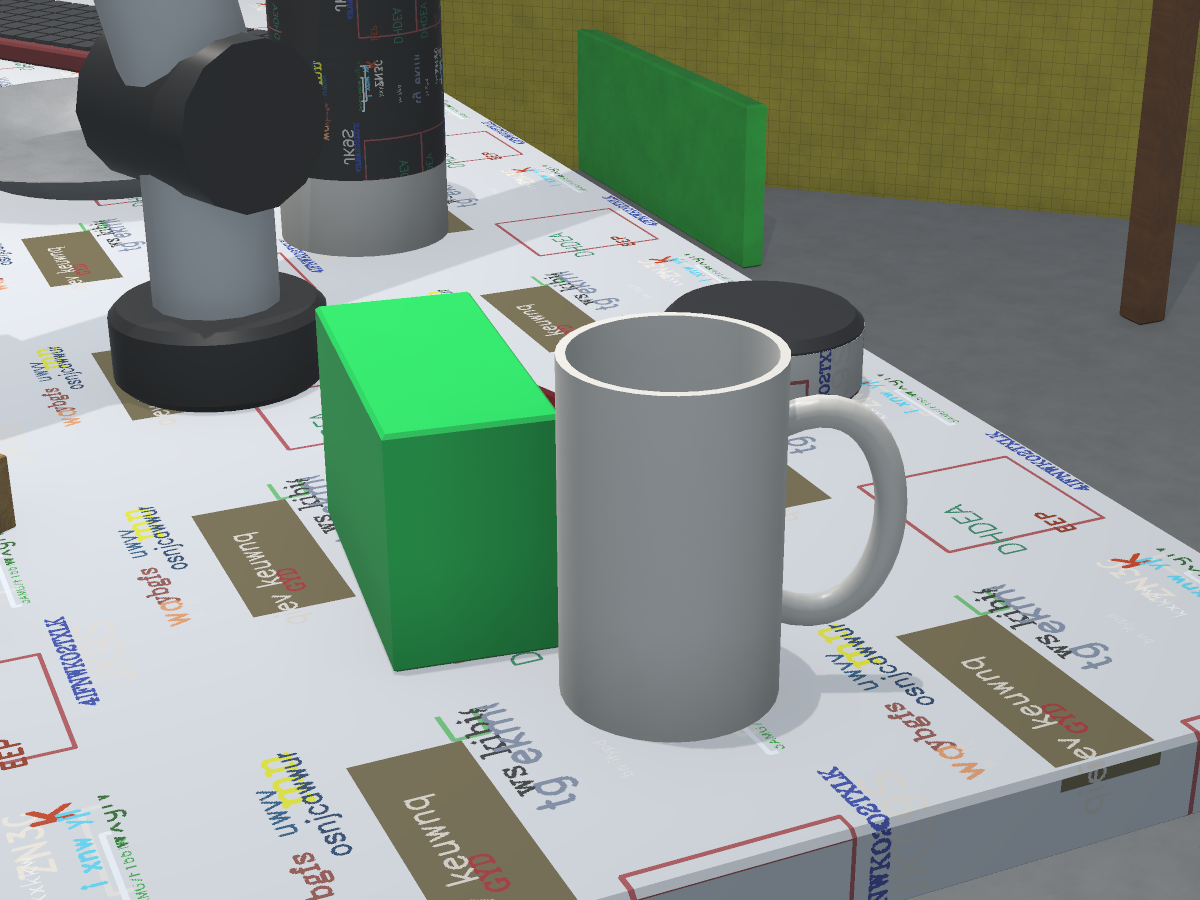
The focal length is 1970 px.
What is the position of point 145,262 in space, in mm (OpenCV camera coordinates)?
(-231, -95, 1001)

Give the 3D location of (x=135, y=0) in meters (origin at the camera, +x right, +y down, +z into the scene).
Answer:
(-0.178, -0.173, 0.757)

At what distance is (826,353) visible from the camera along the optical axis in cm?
79.7

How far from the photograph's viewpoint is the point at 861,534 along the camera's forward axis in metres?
0.711

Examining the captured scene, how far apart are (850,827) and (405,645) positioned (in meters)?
0.156

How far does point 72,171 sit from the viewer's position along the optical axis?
3.752ft

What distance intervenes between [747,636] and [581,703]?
0.182 feet

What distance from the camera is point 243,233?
2.658 ft

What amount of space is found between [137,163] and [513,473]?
10.98 inches

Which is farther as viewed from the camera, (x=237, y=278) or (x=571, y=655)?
(x=237, y=278)

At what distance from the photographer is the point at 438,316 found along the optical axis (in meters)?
0.684

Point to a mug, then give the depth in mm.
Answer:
(690, 521), 554 mm

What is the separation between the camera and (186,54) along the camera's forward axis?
0.770m

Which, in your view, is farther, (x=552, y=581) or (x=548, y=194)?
(x=548, y=194)

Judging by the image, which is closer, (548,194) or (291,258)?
(291,258)

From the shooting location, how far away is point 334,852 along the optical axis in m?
0.533

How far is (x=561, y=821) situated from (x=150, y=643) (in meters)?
0.169

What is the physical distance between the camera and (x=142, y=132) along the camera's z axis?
780 mm
